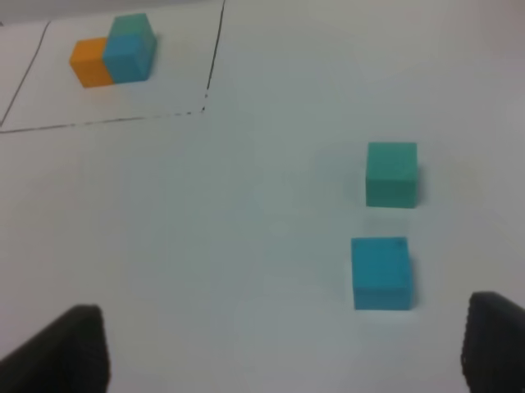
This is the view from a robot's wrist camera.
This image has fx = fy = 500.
Swiping on a touchscreen showing this image from the blue cube near [381, 269] straight over to the orange block near [86, 61], would the swipe go left or right? Left
Which statement about distance from the camera is false: the blue cube near [381, 269] is nearer or the orange block near [86, 61] is nearer? The orange block is nearer
To move the view from the orange block near [86, 61] over to the teal green cube near [392, 161], should the frame pan right or left? Right
If the two were slid sideways, each keeping its distance from the camera, until they overlapped in the picture, which of the blue cube near [381, 269] or the orange block near [86, 61] would be on top? The blue cube
Should a person facing the camera turn left to look at the teal green cube near [392, 161]? Yes
Discarding the one that sits higher in the picture, which of the teal green cube near [392, 161] or the blue cube near [381, 269] is kept? The blue cube
